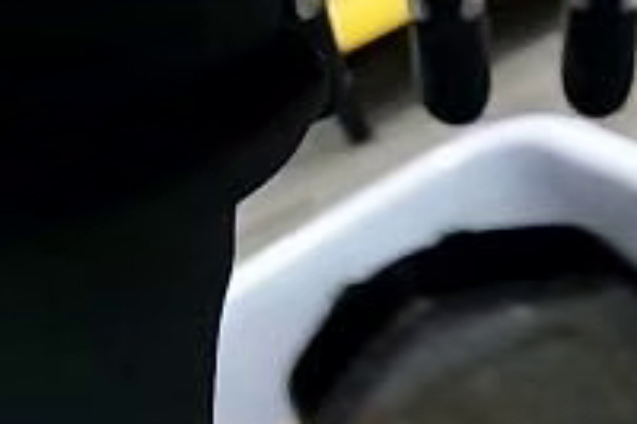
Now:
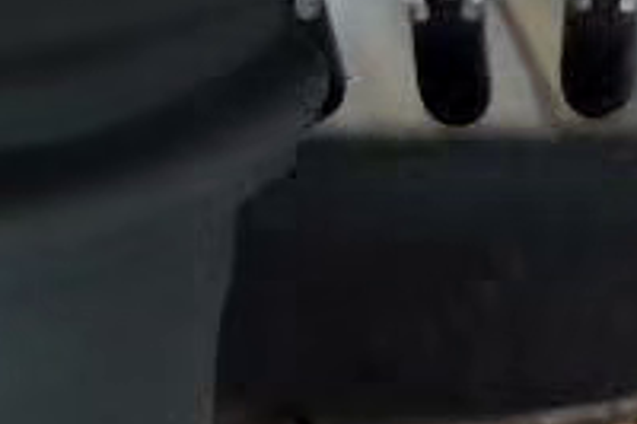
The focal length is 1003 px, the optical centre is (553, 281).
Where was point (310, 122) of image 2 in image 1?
on the gripper
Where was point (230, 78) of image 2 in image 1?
on the gripper
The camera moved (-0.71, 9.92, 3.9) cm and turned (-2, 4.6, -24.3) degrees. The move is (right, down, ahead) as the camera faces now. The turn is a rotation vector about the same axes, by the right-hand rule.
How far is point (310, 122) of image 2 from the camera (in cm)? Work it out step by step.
In image 1: it moves with the camera, so can't triangulate
Depth ≈ 6.9 cm
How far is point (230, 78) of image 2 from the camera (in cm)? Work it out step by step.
In image 1: it moves with the camera, so can't triangulate
Depth ≈ 6.2 cm
